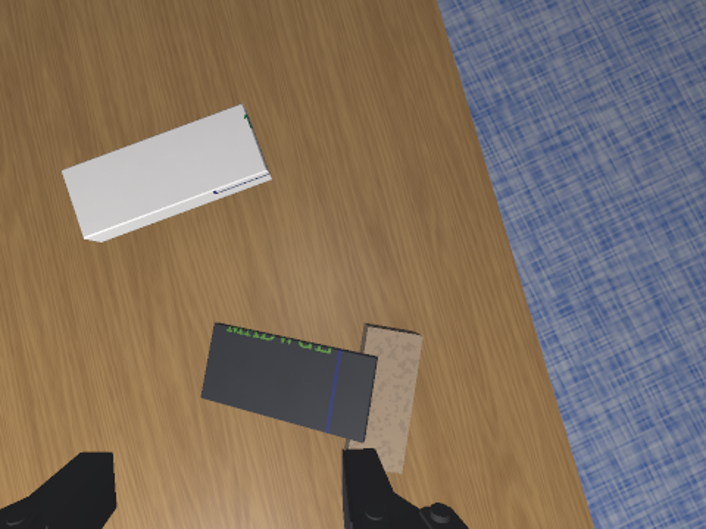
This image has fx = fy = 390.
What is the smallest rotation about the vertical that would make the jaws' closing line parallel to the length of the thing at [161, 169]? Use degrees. about 20 degrees
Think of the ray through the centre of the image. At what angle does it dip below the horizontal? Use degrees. about 85 degrees
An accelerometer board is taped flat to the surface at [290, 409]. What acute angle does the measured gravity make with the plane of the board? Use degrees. about 76 degrees
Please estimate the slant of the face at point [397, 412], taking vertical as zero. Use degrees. about 90 degrees
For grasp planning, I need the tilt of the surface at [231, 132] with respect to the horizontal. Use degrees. about 0 degrees
